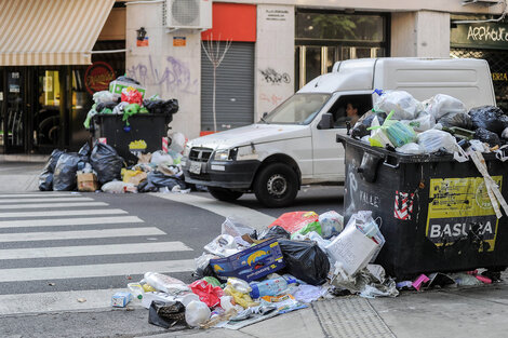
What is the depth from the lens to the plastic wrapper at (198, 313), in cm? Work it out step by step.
Edge pixels: (198, 300), (198, 327)
True size across the view ≈ 19.8 cm
Apparent size = 327 - 300 = 27 px
Focal length ≈ 760 px
Distance = focal length · true size / apparent size = 760 · 19.8 / 27 = 557.3 cm
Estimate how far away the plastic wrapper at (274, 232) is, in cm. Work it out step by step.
Edge pixels: (258, 234), (289, 233)
True size across the view ≈ 29.3 cm
Apparent size = √((289 - 258)² + (234 - 233)²) = 31 px
Distance = focal length · true size / apparent size = 760 · 29.3 / 31 = 718.3 cm
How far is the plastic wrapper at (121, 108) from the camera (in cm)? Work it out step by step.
Edge pixels: (112, 112), (129, 103)
True size across the view ≈ 39.3 cm
Apparent size = √((129 - 112)² + (112 - 103)²) = 19 px
Distance = focal length · true size / apparent size = 760 · 39.3 / 19 = 1572.0 cm
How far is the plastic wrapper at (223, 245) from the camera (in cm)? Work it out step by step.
Edge pixels: (203, 247), (238, 247)
True size across the view ≈ 31.2 cm
Apparent size = 238 - 203 = 35 px
Distance = focal length · true size / apparent size = 760 · 31.2 / 35 = 677.5 cm
